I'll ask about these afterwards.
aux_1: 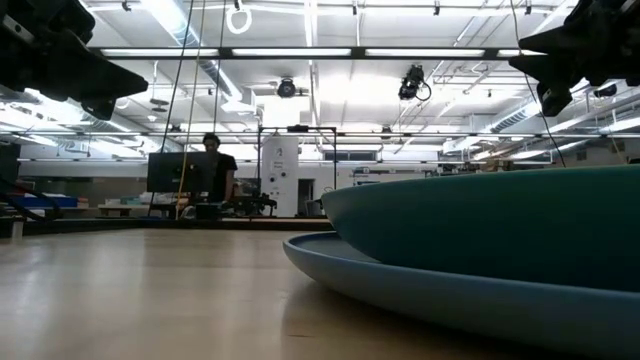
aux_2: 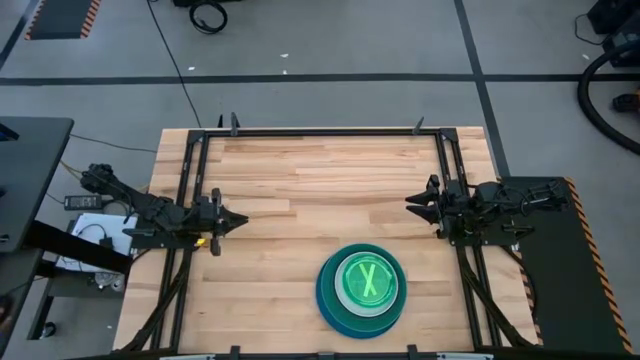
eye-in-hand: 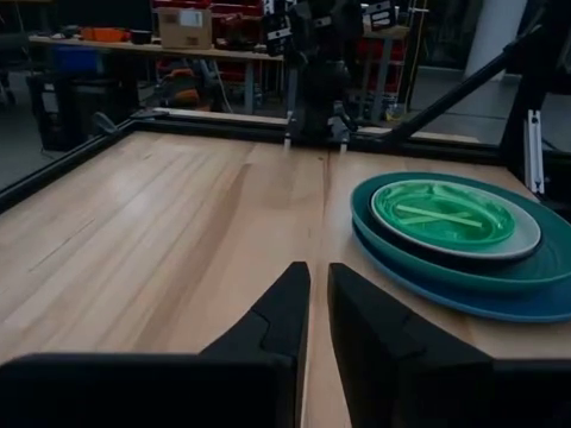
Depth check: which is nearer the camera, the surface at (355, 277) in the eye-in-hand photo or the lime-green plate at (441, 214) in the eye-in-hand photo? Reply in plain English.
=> The surface at (355, 277) in the eye-in-hand photo is closest.
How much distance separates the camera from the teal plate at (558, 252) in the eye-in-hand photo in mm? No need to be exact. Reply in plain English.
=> Roughly 412mm.
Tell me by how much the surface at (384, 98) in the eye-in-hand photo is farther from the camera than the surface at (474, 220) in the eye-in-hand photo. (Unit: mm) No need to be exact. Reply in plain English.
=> 2346mm farther.
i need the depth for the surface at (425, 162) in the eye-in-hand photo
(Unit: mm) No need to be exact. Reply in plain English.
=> It's roughly 709mm from the lens.
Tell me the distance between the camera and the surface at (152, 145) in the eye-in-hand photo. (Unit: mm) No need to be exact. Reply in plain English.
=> It's roughly 733mm from the lens.
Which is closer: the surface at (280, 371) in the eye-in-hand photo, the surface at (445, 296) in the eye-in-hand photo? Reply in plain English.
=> The surface at (280, 371) in the eye-in-hand photo is nearer.
